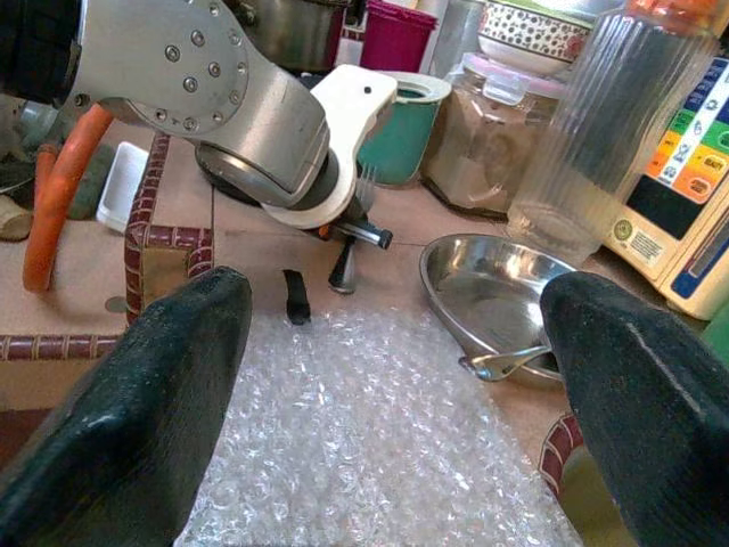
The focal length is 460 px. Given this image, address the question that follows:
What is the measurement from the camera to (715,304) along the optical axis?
1.156ft

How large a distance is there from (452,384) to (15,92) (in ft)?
0.720

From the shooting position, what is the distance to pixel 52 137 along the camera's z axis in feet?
1.713

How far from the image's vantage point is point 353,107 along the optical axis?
0.274 metres

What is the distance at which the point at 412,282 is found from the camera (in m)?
0.345

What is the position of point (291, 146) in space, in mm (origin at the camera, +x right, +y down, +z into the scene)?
(-33, -55, 209)

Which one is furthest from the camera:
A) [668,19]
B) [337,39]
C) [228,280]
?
[337,39]

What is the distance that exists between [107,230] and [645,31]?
1.732ft

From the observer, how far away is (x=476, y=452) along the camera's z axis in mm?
206

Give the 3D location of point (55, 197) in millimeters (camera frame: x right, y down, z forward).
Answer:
(-212, -47, 311)

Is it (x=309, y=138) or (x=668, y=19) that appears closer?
(x=309, y=138)

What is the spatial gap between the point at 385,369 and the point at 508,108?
0.970ft

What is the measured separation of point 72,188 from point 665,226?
46.6 cm

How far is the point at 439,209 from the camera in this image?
477 millimetres

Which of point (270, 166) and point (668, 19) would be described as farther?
point (668, 19)

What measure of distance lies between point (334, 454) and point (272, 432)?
0.091 ft

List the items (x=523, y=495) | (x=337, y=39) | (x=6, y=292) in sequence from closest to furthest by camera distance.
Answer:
(x=523, y=495) → (x=6, y=292) → (x=337, y=39)

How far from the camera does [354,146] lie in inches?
10.32

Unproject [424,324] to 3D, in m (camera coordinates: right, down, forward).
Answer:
(0.037, 0.035, 0.280)

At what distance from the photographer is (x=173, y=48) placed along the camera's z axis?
0.166 m

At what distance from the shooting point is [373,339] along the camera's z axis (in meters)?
0.259

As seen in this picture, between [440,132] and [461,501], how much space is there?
1.258 ft
